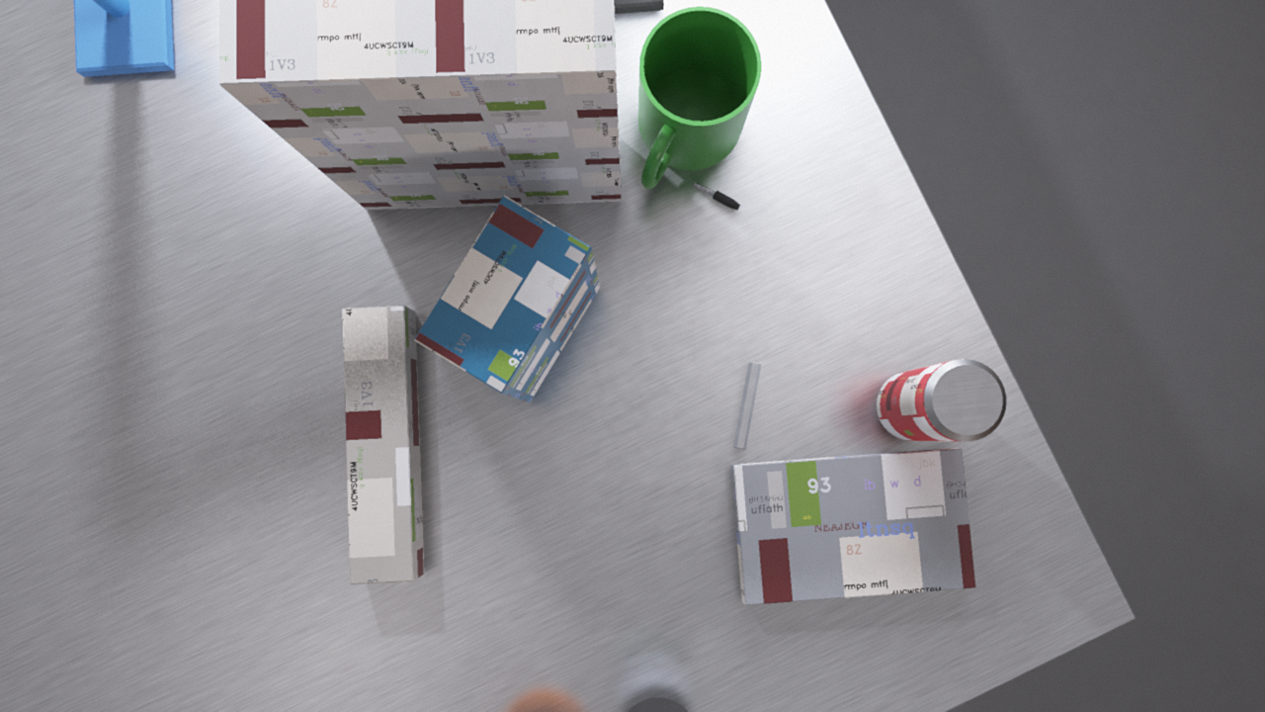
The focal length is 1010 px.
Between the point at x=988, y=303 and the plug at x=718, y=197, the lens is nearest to the plug at x=718, y=197.
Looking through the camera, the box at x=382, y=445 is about 733 mm away.
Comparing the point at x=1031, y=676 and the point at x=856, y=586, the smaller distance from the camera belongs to the point at x=856, y=586.
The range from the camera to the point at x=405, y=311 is 745 mm.
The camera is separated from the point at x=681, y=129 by 690 mm.
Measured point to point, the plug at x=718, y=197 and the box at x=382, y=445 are 316 mm apart.
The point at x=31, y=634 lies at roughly 761 mm from the camera.
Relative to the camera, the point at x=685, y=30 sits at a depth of 714 mm.
